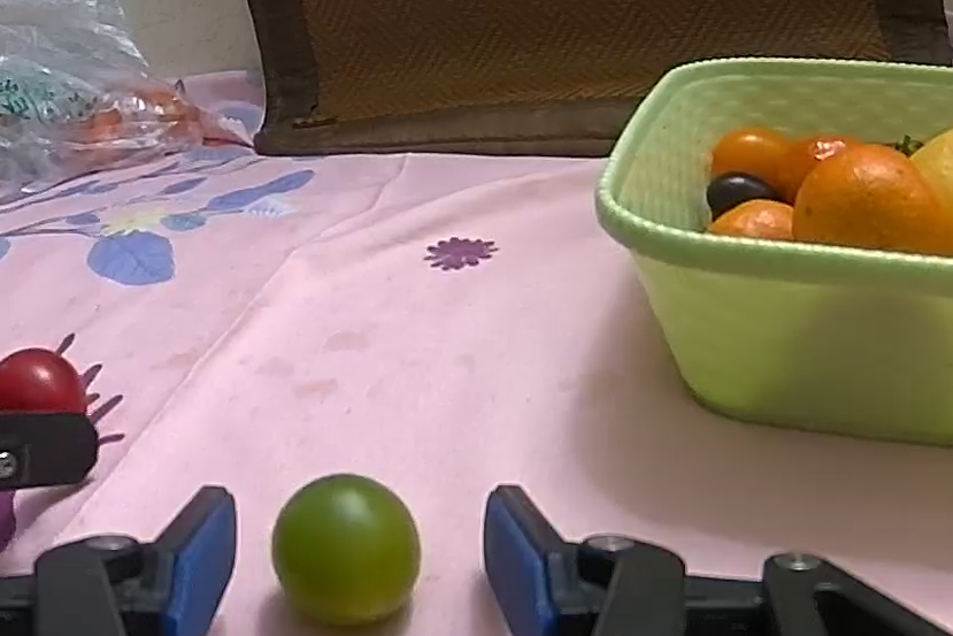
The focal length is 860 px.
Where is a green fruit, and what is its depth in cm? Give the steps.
Location: (347, 543)
Edges: (271, 550), (419, 550)
Size in pixels = 419 - 271 = 148 px
Physical size: about 2.6 cm
Depth = focal length * physical size / size in pixels = 860 * 2.6 / 148 = 15.1 cm
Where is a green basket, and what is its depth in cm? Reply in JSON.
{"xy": [788, 336], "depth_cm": 16.5}
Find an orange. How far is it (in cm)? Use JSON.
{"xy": [865, 196], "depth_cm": 15.6}
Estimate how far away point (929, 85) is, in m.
0.256
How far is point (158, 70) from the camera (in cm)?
57.2
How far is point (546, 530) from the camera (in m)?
0.113
